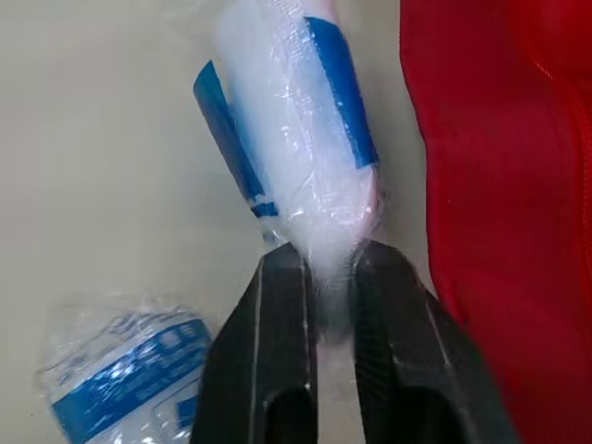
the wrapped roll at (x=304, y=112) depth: 92 mm
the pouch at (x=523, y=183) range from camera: 106 mm
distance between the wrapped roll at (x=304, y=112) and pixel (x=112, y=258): 61 mm
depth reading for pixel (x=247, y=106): 95 mm
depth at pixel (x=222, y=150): 105 mm
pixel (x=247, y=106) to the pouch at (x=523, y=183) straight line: 64 mm
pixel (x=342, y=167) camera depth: 91 mm
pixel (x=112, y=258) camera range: 115 mm
